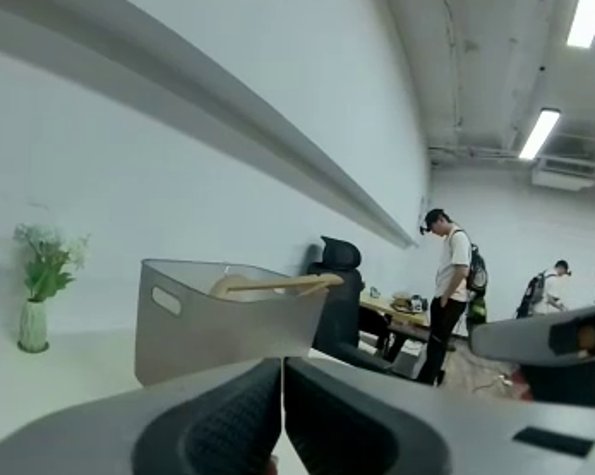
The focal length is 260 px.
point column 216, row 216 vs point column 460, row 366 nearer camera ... Point column 216, row 216
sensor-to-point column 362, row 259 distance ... 243 cm
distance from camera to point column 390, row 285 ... 379 cm
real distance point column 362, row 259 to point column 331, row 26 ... 191 cm
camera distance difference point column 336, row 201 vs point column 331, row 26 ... 71 cm
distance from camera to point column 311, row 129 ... 100 cm
